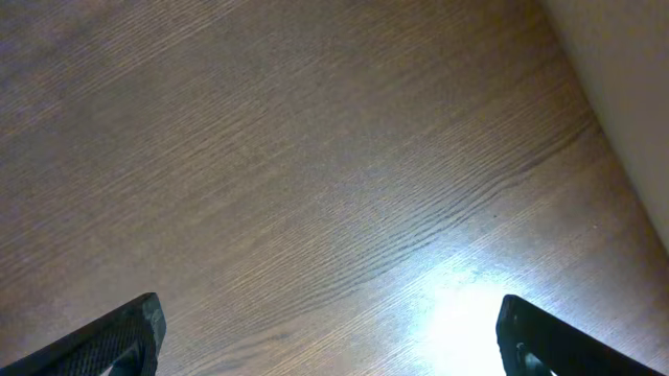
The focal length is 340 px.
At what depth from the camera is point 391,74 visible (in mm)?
313

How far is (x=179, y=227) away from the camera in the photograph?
0.30m

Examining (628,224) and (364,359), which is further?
(628,224)

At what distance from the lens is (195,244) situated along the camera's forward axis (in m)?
0.30

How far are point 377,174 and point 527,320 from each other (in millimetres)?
239

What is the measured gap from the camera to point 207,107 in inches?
11.69

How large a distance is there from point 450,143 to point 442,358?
21.1cm

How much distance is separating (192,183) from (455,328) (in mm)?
285

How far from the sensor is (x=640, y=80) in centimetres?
28.1

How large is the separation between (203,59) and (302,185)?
5.53 inches

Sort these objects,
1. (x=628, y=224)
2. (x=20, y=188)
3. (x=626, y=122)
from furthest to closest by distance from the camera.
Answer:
(x=628, y=224) > (x=626, y=122) > (x=20, y=188)

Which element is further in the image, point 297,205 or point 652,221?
point 652,221

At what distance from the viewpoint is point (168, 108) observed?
0.963 feet

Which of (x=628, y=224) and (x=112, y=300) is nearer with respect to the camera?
(x=112, y=300)

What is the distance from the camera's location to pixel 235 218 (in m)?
0.30

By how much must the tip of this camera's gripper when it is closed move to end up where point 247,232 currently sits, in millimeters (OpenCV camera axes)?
(-76, 6, 211)

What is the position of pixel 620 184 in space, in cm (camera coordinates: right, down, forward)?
(29.7, -0.2, 34.5)

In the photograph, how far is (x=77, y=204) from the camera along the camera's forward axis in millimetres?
289

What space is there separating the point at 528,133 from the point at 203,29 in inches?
12.54

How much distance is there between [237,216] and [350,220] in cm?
10.2

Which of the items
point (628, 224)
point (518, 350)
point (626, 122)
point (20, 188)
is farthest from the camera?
point (628, 224)

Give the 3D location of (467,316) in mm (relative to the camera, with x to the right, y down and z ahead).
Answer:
(135, 129, 333)

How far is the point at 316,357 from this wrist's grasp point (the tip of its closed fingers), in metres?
0.26

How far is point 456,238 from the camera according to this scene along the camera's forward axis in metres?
0.33

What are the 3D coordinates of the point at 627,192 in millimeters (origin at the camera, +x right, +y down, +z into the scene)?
(306, 6, 347)

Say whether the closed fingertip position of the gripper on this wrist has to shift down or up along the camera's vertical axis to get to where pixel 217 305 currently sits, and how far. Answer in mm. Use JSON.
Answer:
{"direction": "down", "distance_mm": 73}

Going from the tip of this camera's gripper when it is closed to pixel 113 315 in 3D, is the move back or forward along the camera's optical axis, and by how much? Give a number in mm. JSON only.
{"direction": "back", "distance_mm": 18}
